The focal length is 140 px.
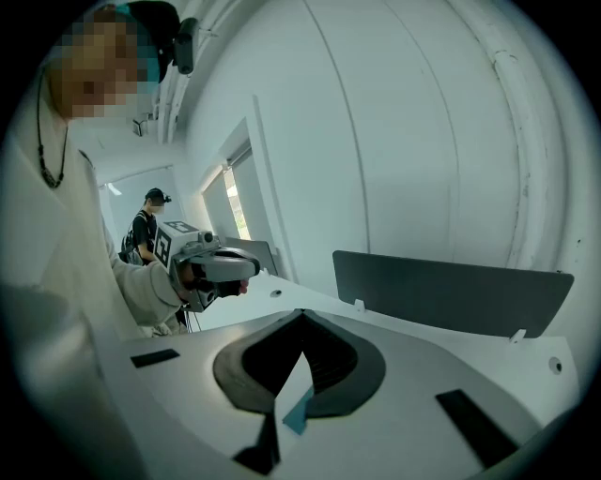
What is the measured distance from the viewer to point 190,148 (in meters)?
1.712

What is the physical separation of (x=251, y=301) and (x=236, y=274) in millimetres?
625

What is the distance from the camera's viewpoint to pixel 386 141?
36.1cm

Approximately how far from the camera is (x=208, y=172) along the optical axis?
1.464 m

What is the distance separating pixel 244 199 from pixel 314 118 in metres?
1.125

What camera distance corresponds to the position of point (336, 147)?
47.2 cm

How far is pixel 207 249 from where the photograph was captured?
22.3cm

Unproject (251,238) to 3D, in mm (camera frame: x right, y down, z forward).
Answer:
(-577, -11, 1559)

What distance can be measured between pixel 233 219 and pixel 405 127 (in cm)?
183.3

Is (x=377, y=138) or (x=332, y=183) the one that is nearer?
(x=377, y=138)

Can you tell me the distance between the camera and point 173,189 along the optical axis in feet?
6.333

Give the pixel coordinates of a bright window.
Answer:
(235, 193)

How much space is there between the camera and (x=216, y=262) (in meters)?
0.180

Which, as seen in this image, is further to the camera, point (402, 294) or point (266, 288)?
point (266, 288)

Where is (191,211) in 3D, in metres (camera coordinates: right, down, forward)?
(-2.037, -0.520, 2.196)

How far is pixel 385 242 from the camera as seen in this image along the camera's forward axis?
1.582 feet

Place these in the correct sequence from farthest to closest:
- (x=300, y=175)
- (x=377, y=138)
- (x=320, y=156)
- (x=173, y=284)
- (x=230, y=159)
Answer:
(x=230, y=159), (x=300, y=175), (x=320, y=156), (x=377, y=138), (x=173, y=284)

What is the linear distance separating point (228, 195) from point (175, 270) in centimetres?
163.2
